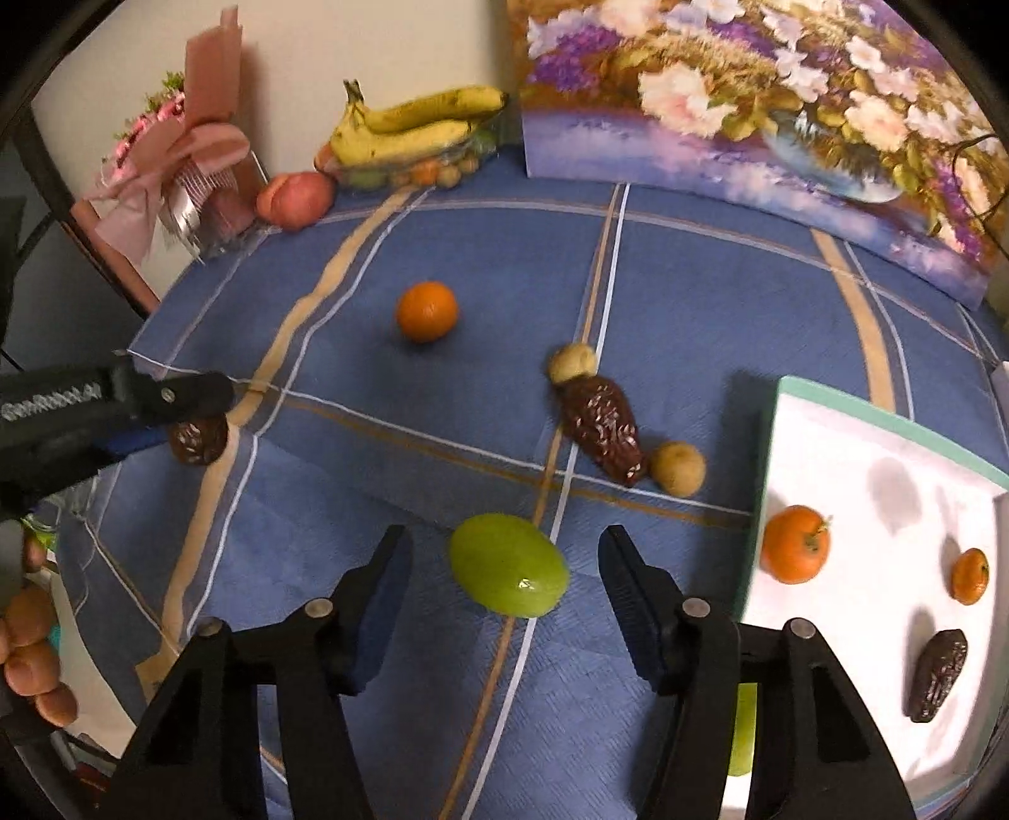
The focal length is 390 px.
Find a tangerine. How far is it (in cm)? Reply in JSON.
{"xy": [427, 311], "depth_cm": 21.9}
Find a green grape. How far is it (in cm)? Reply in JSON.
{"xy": [508, 565], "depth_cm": 13.9}
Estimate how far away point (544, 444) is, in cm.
19.4
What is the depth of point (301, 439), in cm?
22.1
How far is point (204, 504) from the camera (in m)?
0.212
